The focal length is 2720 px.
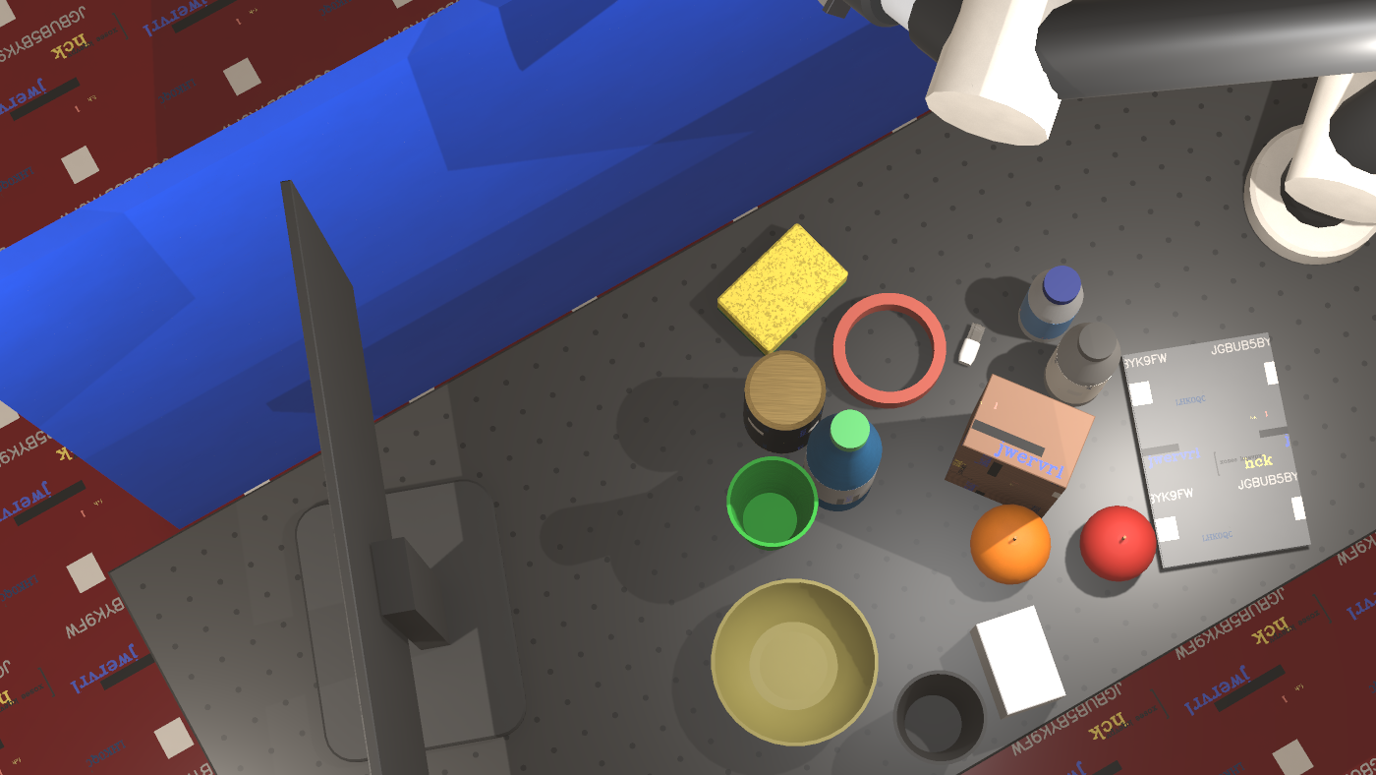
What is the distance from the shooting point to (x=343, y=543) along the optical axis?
1874mm

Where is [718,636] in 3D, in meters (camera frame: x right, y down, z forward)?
(0.026, 0.206, 2.247)

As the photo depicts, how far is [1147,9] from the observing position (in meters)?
1.857

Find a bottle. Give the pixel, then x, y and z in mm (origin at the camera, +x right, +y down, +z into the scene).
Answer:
(1082, 364), at (319, -19, 2197)

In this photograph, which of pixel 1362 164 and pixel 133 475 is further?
pixel 133 475

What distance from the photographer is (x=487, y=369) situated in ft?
7.651

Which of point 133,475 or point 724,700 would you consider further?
point 133,475

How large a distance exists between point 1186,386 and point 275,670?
80.7 cm

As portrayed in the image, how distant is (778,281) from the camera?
2.312 m

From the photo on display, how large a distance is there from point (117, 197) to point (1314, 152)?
0.936 meters

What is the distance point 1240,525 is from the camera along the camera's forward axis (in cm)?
228.8

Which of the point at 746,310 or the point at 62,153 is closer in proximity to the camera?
the point at 746,310

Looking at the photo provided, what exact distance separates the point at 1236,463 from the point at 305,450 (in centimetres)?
118.8

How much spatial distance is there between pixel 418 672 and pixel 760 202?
3.403 feet

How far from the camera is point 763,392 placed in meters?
2.201

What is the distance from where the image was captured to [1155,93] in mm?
2373

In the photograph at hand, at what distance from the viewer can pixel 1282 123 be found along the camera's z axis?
2.367 meters

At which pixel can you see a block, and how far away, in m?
[1017,662], 2.222 m

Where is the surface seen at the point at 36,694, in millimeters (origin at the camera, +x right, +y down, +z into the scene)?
(-734, 346, 3065)
